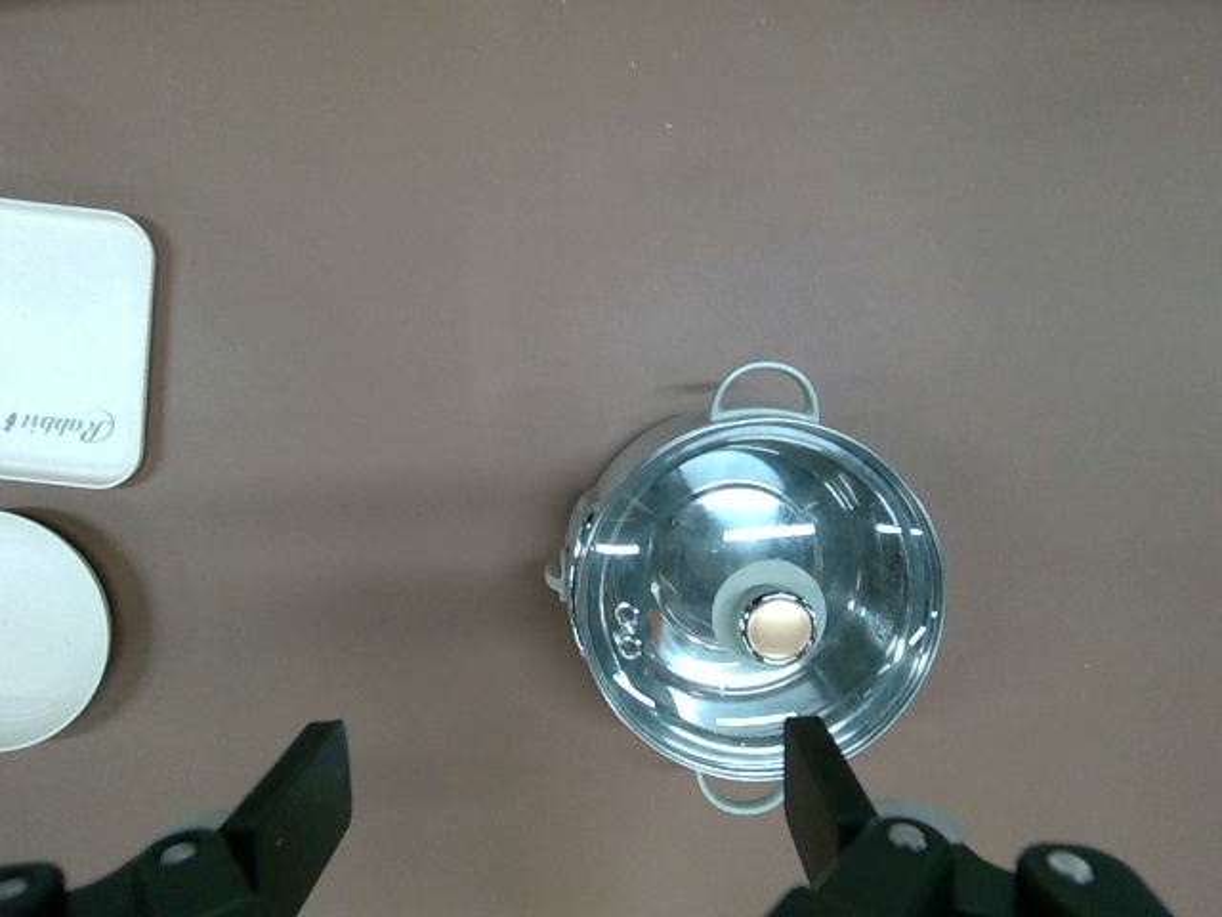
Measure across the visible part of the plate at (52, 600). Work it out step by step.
Physical size ≈ 16.1 cm
Edge pixels: (55, 535), (55, 734)
Apparent size = 734 − 535 = 199 px
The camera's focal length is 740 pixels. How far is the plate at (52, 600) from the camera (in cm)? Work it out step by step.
Distance from the camera = focal length × physical size ÷ apparent size = 740 × 16.1 ÷ 199 = 59.9 cm
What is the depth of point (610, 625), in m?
0.49
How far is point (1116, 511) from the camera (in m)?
0.61
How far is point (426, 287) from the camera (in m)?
0.59
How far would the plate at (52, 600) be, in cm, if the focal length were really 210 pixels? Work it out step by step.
Distance from the camera = focal length × physical size ÷ apparent size = 210 × 16.1 ÷ 199 = 17.0 cm
